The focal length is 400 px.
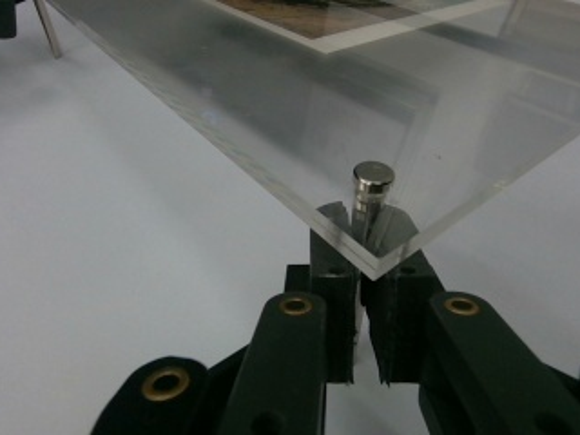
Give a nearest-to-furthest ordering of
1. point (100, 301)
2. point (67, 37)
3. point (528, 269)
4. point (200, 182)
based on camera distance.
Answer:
1. point (528, 269)
2. point (100, 301)
3. point (200, 182)
4. point (67, 37)

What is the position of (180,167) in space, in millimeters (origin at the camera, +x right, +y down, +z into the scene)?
(-52, -24, 192)

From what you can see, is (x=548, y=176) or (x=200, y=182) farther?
(x=200, y=182)

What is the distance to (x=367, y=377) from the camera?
0.104 m

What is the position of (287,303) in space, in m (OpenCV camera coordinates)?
(0.000, 0.016, 0.074)

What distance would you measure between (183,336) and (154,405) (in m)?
0.087

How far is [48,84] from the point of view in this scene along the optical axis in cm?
27.2

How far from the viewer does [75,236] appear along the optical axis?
175 millimetres

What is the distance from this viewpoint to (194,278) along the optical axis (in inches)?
5.94

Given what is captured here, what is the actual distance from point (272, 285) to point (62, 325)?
7.7 cm

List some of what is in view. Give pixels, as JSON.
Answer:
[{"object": "plate", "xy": [299, 109]}]

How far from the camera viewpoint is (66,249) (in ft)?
0.563

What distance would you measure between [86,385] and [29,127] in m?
0.173

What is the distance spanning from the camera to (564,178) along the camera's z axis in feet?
0.479

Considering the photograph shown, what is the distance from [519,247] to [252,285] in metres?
0.095

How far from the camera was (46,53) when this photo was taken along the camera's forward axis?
305 millimetres

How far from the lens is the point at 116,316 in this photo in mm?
147

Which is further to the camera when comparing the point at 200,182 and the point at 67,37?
the point at 67,37
